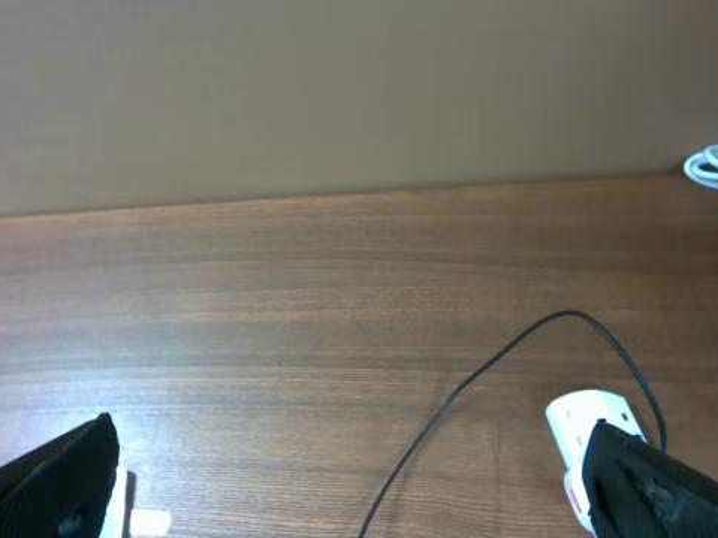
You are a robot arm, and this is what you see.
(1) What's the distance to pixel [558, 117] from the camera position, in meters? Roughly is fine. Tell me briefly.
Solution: Relative to the camera, pixel [558, 117] sits at a depth of 0.51m.
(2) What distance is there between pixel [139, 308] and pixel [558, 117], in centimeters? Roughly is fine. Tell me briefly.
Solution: The real-world distance between pixel [139, 308] and pixel [558, 117] is approximately 51cm.
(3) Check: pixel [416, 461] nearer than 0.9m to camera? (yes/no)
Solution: yes
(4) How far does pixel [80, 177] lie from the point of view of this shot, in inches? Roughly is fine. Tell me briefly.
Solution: The depth of pixel [80, 177] is 24in.
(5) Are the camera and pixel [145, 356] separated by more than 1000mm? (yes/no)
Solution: no
